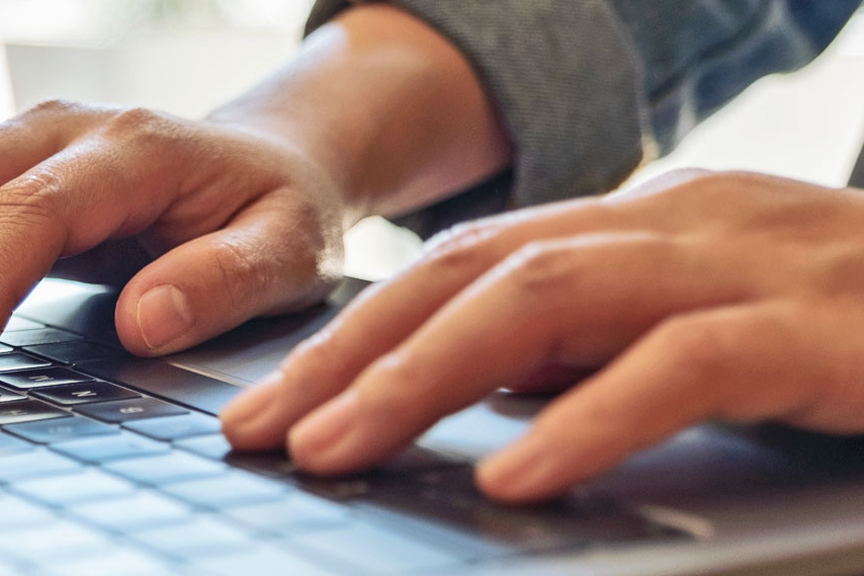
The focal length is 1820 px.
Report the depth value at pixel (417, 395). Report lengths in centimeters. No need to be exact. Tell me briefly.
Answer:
I'd estimate 29 centimeters.
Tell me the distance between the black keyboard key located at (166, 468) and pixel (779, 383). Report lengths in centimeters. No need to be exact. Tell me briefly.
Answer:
Approximately 10 centimeters.
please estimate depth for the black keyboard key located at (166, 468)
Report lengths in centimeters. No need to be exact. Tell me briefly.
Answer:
It's roughly 28 centimeters from the lens.
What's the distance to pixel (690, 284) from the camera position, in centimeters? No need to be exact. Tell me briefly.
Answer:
The camera is 30 centimeters from pixel (690, 284).
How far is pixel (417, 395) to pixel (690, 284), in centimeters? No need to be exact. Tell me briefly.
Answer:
Best guess: 5 centimeters.
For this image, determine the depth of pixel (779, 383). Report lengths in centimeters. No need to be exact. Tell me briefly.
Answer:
Pixel (779, 383) sits about 28 centimeters away.
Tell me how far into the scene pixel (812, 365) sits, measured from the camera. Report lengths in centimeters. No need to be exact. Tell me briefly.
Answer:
About 29 centimeters.
